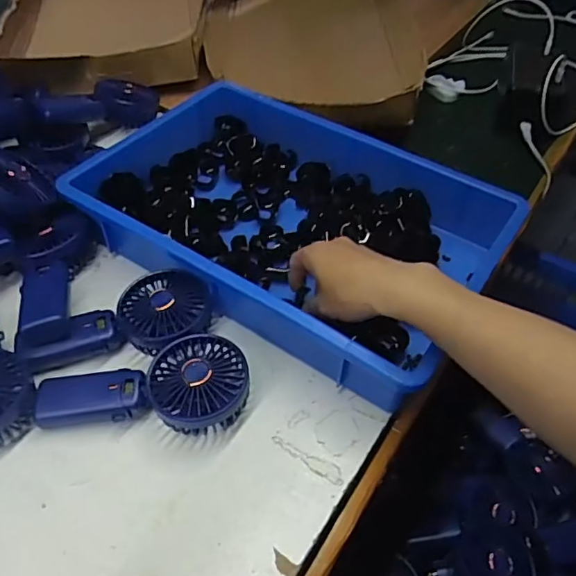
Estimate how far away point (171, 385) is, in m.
0.46
